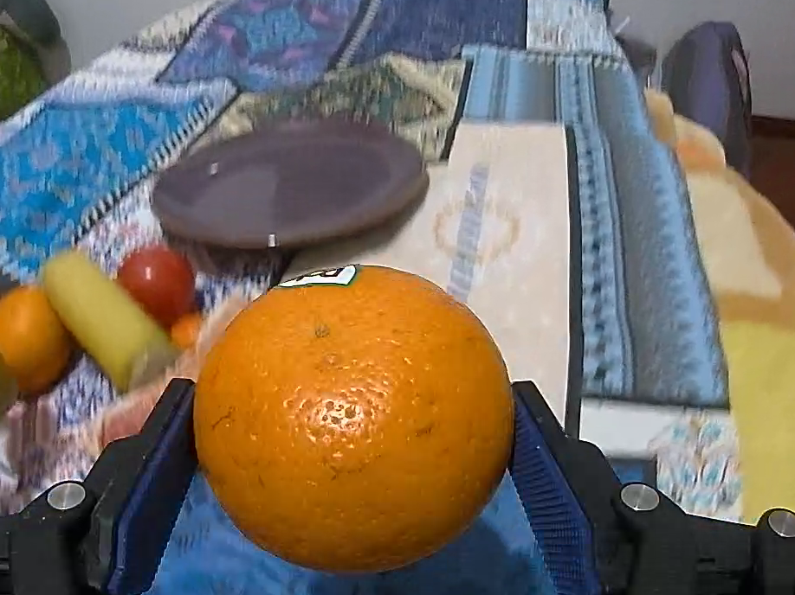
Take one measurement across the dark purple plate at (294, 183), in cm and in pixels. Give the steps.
True size ≈ 18.4 cm
Edges: (157, 217), (419, 153)
Size in the image = √((419 − 157)² + (217 − 153)²) = 270 px
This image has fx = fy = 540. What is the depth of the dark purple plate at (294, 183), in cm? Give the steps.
Depth = focal length × true size / size in the image = 540 × 18.4 / 270 = 36.8 cm
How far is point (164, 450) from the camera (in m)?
0.089
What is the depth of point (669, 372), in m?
0.227
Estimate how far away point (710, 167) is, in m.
0.336
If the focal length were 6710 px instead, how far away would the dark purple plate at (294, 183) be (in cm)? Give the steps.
Depth = focal length × true size / size in the image = 6710 × 18.4 / 270 = 457.3 cm
